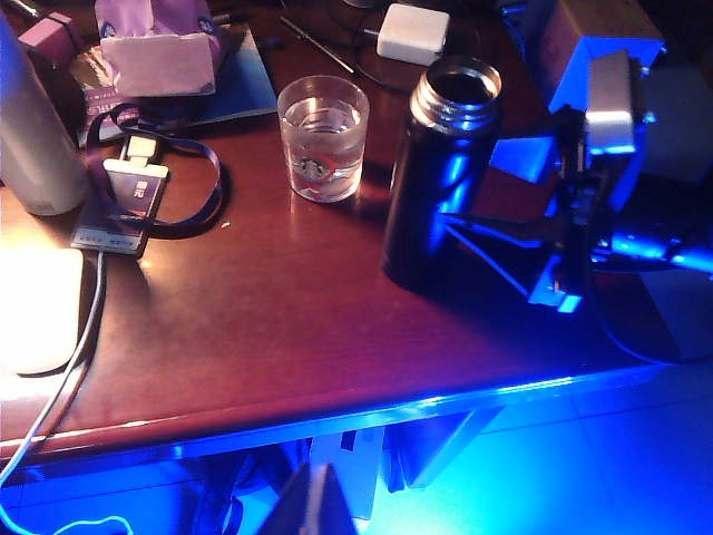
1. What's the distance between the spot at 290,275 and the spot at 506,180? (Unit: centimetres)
24.9 centimetres
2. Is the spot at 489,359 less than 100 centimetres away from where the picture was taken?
Yes
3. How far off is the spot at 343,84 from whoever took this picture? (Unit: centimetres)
45.4 centimetres
